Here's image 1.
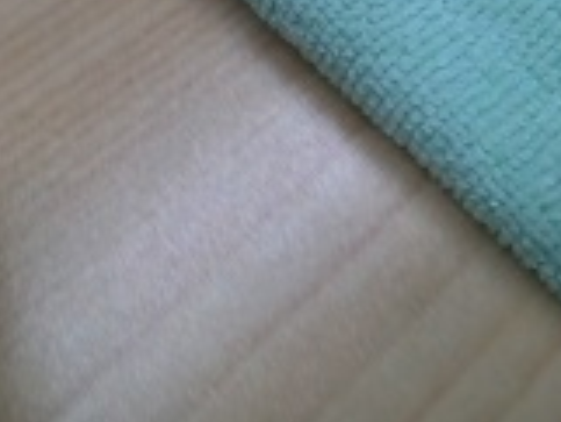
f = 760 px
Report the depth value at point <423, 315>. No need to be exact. Looks like 10 centimetres.
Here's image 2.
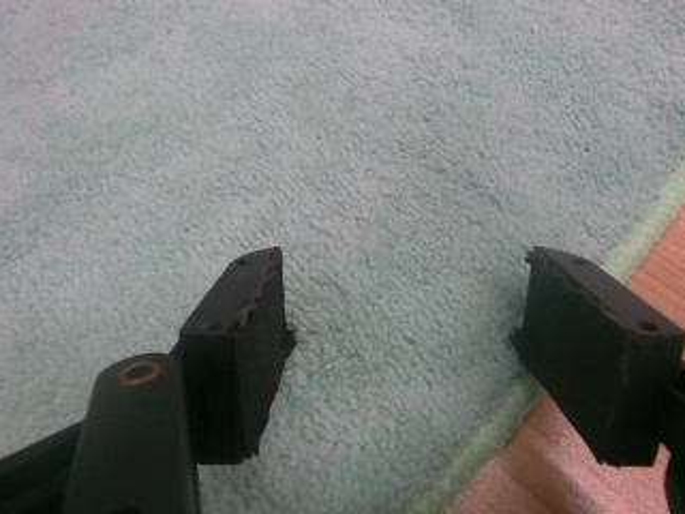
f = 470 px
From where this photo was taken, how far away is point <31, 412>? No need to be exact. Depth: 10 centimetres.
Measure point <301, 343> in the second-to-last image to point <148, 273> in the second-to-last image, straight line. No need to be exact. It comes to 2 centimetres.
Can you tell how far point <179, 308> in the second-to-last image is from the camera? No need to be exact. Approximately 10 centimetres.
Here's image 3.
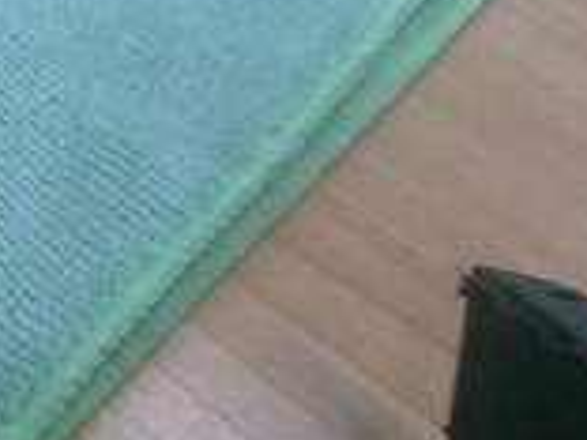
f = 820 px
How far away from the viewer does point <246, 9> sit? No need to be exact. Estimated at 16 centimetres.
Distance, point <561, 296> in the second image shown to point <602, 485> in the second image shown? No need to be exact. That's roughly 4 centimetres.
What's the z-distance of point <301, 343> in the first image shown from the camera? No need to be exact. It's 10 centimetres away.
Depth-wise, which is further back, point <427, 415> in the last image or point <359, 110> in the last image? The more distant is point <359, 110> in the last image.
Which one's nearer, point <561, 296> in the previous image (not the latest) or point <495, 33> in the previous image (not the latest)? Looks like point <561, 296> in the previous image (not the latest).
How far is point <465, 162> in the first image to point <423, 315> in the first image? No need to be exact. approx 2 centimetres
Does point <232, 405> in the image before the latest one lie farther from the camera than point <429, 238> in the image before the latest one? no
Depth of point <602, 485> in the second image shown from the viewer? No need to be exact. I'd estimate 9 centimetres.
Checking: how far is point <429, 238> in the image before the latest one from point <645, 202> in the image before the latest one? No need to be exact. I get 5 centimetres.
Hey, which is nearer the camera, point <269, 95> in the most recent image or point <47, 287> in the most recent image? The closer one is point <47, 287> in the most recent image.
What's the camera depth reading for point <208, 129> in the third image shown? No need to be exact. 14 centimetres, roughly.
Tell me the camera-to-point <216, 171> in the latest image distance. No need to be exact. Depth: 14 centimetres.
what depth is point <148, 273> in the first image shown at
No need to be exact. About 10 centimetres from the camera.
